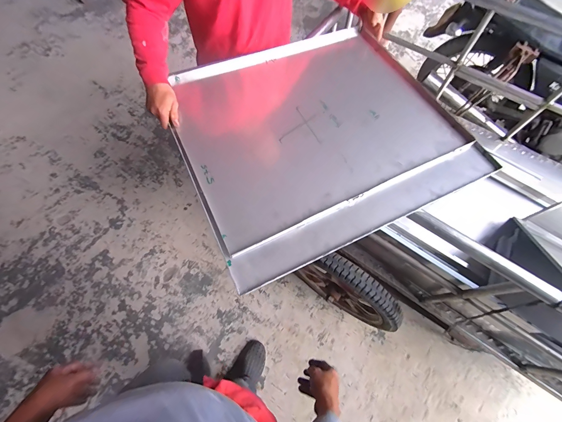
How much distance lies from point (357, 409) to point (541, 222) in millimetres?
1111

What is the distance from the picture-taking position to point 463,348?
1211 mm

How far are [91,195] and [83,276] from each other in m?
0.448

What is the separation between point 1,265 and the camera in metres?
1.327

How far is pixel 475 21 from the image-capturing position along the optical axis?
3.830 ft

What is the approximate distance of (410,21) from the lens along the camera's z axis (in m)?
2.028

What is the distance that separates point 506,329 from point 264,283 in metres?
0.908

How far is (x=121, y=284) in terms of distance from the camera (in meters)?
1.358

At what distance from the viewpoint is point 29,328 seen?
4.058 ft

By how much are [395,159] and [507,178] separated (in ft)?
2.666

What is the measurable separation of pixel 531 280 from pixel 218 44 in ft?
3.298

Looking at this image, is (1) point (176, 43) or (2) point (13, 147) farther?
(1) point (176, 43)

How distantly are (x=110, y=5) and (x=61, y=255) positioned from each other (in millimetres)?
1901

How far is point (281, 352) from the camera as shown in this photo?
126.7cm

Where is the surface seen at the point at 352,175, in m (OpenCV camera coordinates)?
(0.188, -0.094, 0.711)

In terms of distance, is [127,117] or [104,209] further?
[127,117]

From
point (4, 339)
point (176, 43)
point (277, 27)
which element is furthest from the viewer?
point (176, 43)

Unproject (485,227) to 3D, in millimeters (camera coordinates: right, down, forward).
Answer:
(878, 72, 1164)

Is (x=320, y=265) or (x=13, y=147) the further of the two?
(x=13, y=147)

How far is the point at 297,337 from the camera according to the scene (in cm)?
129.1

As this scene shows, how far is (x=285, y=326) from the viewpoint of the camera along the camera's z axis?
131.4 cm

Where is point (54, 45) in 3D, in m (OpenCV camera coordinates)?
(-1.518, -1.104, 1.810)

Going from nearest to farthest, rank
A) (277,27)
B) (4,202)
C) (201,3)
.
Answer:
(201,3)
(277,27)
(4,202)
